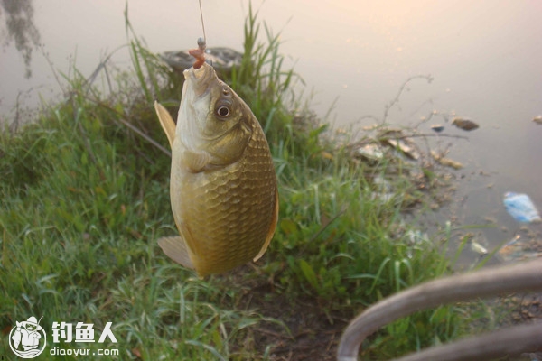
Q: Give the depth of the plastic trash seen at 521,208 relative to the camera.
A: 2.2 meters
